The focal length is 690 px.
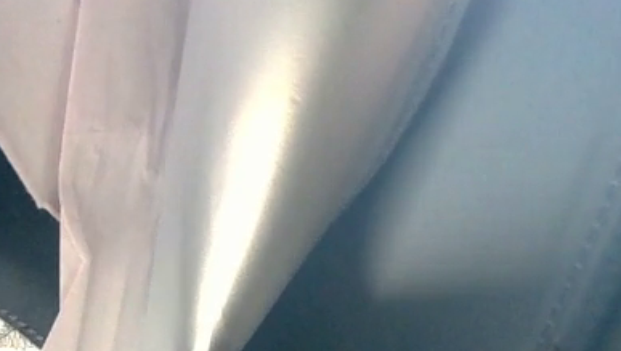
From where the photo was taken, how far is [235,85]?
97 millimetres

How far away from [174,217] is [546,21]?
0.189 feet

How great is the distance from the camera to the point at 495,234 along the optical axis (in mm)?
91

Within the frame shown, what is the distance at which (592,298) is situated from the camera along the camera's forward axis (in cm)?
8.7

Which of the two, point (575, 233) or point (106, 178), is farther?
point (106, 178)

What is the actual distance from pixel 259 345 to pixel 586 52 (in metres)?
0.063

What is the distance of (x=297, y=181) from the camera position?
9.6cm

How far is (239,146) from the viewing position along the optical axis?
0.097 metres

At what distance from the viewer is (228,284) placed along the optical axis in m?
0.100

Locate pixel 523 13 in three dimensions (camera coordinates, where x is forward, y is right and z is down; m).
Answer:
(0.085, 0.024, -0.019)

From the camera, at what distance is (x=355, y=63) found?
0.300ft

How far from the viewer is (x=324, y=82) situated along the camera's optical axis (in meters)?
0.093

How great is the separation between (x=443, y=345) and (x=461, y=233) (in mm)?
16

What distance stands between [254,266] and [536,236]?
0.121 ft

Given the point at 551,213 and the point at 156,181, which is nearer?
the point at 551,213

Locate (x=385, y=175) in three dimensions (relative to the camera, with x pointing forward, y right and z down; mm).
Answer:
(96, 10, 0)

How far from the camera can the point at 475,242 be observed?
92 millimetres

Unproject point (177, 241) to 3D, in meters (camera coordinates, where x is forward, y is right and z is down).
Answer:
(0.106, -0.021, 0.010)

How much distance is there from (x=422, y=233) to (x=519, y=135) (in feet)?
0.058

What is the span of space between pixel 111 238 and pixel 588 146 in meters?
0.073
